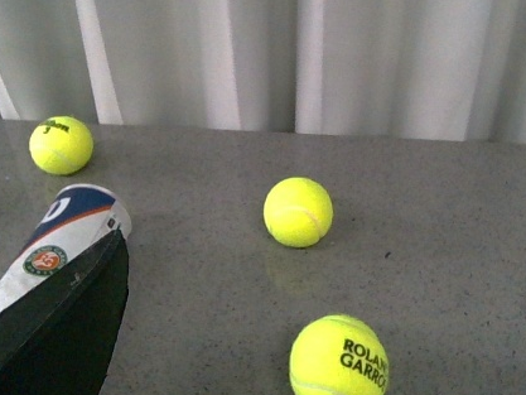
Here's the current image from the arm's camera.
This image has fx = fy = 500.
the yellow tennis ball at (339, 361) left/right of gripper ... Right
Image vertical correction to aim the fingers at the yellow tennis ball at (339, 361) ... Down
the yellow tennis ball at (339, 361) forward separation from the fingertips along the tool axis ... 13 cm
